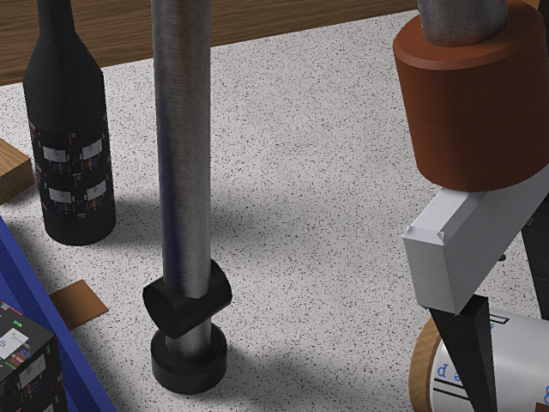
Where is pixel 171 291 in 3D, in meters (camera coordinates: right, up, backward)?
(-0.087, -0.072, -0.885)

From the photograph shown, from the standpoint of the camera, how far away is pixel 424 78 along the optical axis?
1.604ft

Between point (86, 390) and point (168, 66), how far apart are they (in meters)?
0.302

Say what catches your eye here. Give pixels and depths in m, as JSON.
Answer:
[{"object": "tile", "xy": [77, 304], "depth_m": 1.033}]

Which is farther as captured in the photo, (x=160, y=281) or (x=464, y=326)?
(x=160, y=281)

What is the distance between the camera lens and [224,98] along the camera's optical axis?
129.2 centimetres

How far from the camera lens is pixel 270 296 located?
1053 mm

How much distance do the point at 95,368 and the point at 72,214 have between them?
0.559 feet

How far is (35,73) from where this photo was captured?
96.7cm

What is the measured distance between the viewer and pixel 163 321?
2.980ft

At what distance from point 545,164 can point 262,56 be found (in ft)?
2.874

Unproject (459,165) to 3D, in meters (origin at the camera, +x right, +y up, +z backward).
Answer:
(0.089, 0.020, -0.508)

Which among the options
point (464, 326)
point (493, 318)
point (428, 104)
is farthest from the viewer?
point (493, 318)

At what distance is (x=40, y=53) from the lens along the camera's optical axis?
37.73 inches

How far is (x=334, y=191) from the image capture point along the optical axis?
1.173 metres

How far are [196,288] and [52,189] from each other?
0.240 m

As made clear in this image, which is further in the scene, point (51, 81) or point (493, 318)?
point (51, 81)

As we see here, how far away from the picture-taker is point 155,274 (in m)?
1.070
